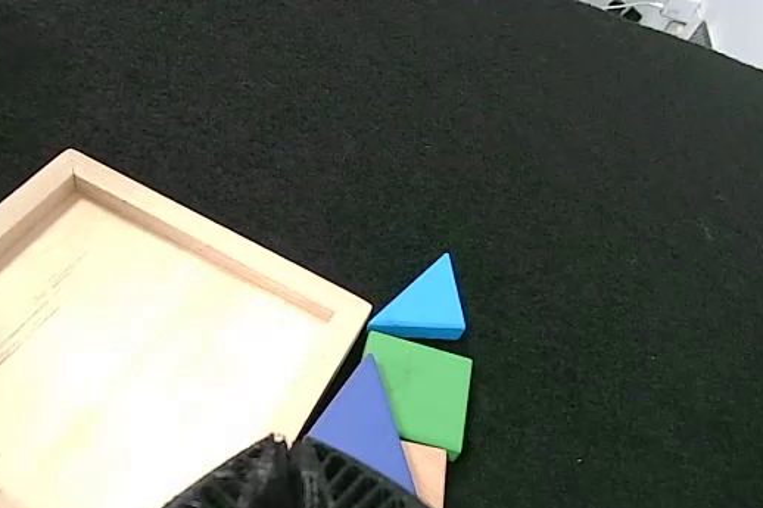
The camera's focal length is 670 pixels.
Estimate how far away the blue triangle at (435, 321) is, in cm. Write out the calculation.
Real size ≈ 2.5 cm
Edges: (405, 287), (453, 341)
Apparent size = √((453 - 405)² + (341 - 287)²) = 72 px
Depth = focal length · real size / apparent size = 670 · 2.5 / 72 = 23.3 cm
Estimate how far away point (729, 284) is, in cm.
27.1
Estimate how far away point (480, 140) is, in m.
0.287
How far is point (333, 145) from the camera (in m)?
0.269
